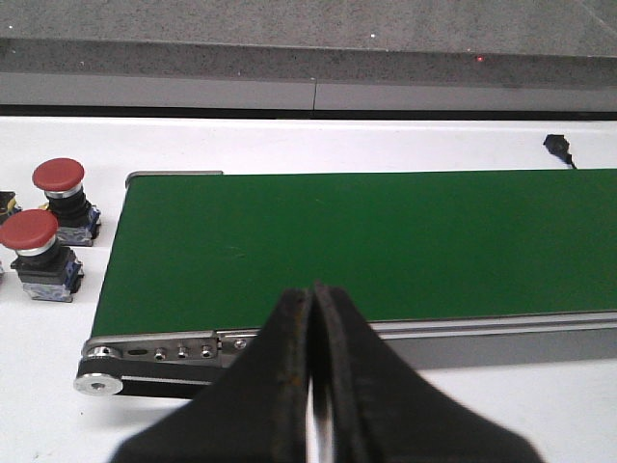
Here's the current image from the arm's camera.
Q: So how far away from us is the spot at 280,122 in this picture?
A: About 58.3 cm from the camera.
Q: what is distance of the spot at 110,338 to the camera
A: About 29.1 cm from the camera.
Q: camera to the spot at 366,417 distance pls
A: Close to 6.4 cm.
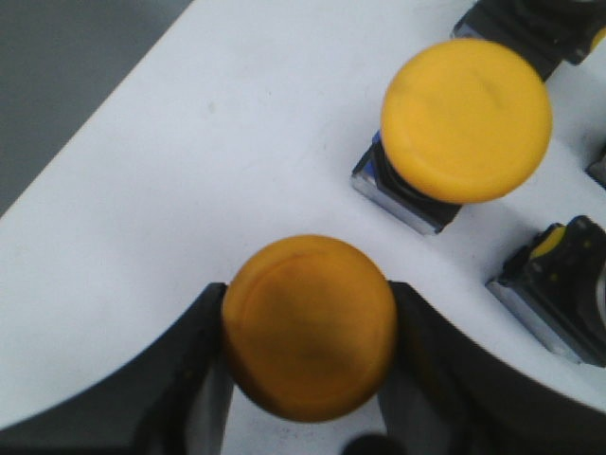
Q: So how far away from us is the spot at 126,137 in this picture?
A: About 18.6 cm from the camera.
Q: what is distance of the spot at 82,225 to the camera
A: About 18.1 cm from the camera.
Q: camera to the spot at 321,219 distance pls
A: Close to 17.8 cm.
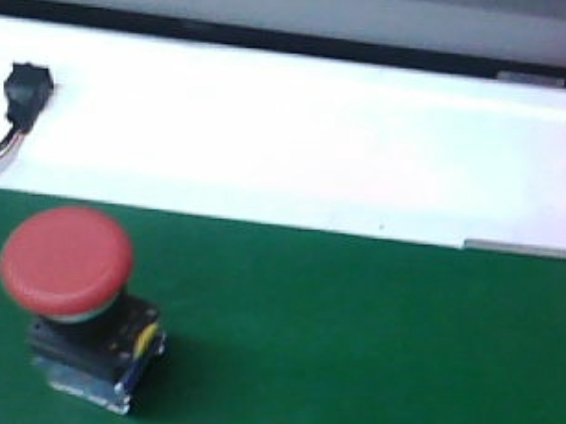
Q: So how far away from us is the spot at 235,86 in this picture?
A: About 52.0 cm from the camera.
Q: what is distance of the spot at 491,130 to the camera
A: About 50.0 cm from the camera.
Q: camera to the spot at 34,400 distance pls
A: Close to 32.5 cm.
